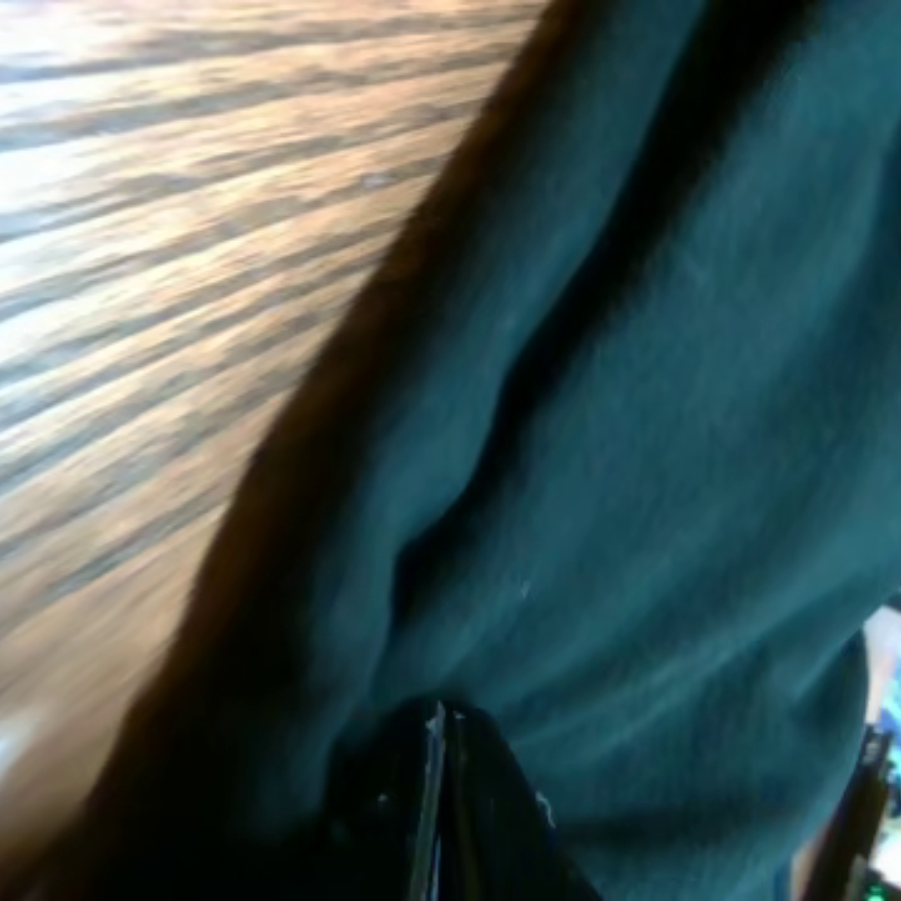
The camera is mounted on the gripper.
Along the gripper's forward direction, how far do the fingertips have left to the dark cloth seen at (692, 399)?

0.037 m

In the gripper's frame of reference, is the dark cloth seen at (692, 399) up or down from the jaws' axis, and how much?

up by 0.028 m

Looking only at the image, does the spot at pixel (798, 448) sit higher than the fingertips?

yes

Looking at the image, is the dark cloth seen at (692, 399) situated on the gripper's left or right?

right

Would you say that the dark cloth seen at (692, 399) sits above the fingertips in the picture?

yes

